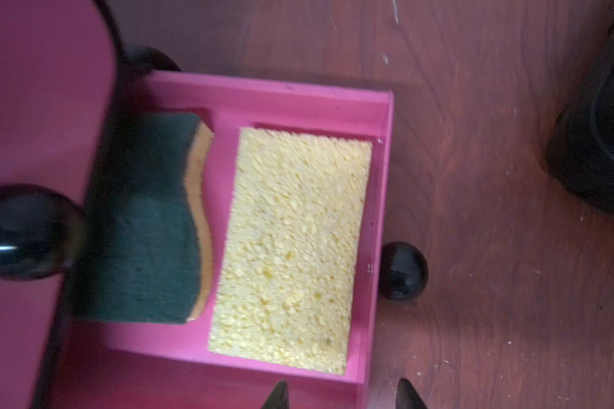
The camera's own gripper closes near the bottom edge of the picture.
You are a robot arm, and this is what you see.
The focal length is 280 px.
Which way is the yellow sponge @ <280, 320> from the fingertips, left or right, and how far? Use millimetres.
37 millimeters to the left.
